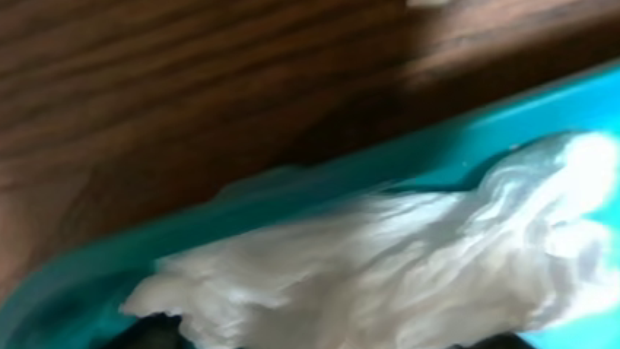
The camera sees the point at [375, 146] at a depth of 7.4 cm.
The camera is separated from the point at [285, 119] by 7.8 cm.
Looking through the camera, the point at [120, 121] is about 8.0 cm away.
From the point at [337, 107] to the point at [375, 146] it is 0.9 cm.
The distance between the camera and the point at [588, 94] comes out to 6.8 cm.
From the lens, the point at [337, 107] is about 7.6 cm away.
